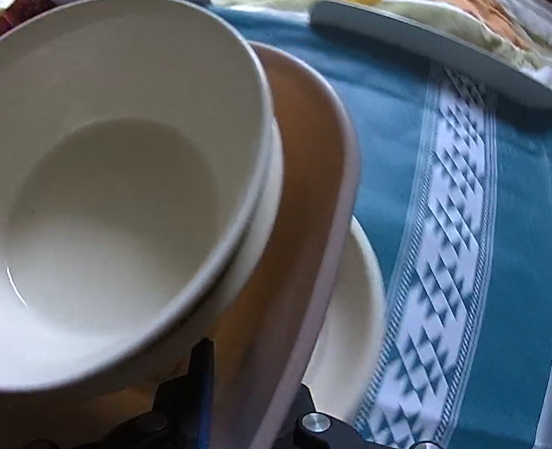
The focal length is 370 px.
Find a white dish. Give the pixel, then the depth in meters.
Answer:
(354, 322), 0.173 meters

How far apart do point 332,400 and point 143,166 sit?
0.427ft

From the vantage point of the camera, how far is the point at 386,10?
22.45 inches

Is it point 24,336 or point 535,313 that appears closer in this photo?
point 24,336

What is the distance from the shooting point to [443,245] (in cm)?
23.4

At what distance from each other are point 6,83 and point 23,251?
2.27 inches

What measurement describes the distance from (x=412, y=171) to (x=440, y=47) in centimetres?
15.1

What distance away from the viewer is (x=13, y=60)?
88mm

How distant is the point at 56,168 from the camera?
11.1 cm

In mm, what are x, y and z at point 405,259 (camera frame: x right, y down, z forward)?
(85, 22, 229)

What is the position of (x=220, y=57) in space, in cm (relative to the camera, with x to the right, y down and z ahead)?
(-1.4, -4.6, 9.3)

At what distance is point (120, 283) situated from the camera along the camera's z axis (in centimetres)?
9.7

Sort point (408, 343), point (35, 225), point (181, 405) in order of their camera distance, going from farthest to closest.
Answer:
1. point (408, 343)
2. point (35, 225)
3. point (181, 405)

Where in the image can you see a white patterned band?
[450,220]

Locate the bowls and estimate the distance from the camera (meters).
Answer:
(72, 208), 0.106 meters

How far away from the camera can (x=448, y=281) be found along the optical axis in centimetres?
22.4

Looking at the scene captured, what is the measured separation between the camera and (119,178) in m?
0.110

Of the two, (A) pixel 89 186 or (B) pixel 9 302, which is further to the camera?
(A) pixel 89 186

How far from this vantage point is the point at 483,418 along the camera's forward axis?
0.185 metres
